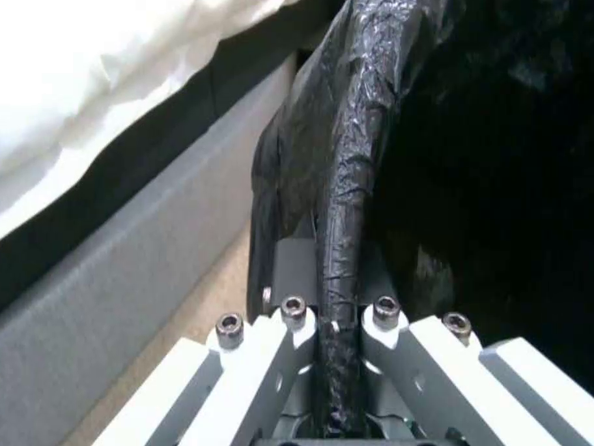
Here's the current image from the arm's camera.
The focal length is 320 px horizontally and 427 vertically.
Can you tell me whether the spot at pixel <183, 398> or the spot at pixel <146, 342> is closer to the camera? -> The spot at pixel <183, 398>.
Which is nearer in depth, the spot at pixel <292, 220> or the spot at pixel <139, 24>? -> The spot at pixel <292, 220>.
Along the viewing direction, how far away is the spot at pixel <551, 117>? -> Approximately 17 cm.
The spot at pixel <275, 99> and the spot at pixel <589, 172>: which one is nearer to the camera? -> The spot at pixel <589, 172>.
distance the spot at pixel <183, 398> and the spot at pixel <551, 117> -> Approximately 21 cm.
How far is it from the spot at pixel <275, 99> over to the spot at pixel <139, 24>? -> Approximately 51 cm.
